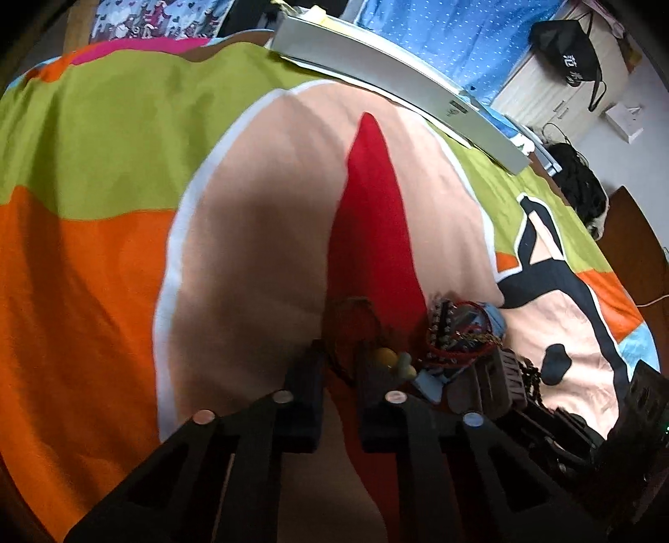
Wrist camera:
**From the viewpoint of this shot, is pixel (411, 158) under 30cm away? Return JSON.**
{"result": true}

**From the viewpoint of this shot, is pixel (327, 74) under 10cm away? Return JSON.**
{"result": false}

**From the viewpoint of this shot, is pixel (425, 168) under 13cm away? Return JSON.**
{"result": false}

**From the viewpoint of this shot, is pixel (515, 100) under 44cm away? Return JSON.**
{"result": false}

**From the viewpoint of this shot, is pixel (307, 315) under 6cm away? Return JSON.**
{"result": false}

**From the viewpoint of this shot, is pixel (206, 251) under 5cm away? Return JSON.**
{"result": false}

